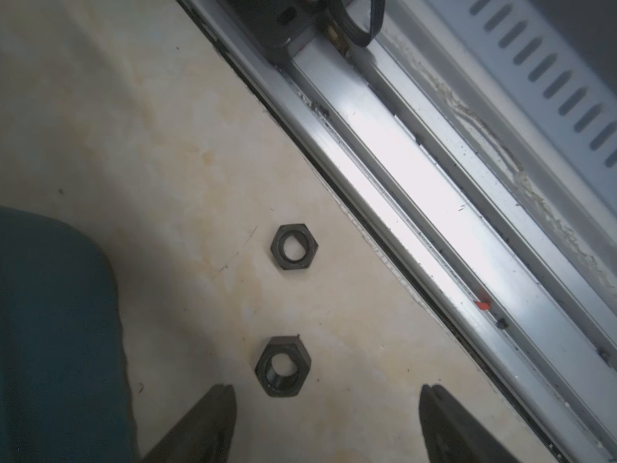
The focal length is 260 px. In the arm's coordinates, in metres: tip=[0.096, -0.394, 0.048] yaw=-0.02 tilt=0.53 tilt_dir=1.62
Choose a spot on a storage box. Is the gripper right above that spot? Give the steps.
Storage box: at (20, 299)
Where the gripper would land: (322, 355)
Gap right in the image ≈ -0.096 m
Gap up in the image ≈ 0.034 m
Image right, in the arm's axes = (cos(yaw), sin(yaw)) = (cos(-0.02), sin(-0.02)) = (1.000, -0.020)
Image up, in the arm's axes = (-sin(yaw), cos(yaw)) = (0.020, 1.000)
Move = gap right × image right + gap up × image up = -0.096 × (1.000, -0.020) + 0.034 × (0.020, 1.000) = (-0.095, 0.036) m
New position = tip + move = (0.096, -0.394) + (-0.095, 0.036) = (0.001, -0.358) m
Distance to move = √((-0.095)² + 0.036²) = 0.102 m
Lined up (within 0.02 m)? 0.102 ≥ 0.02, so no
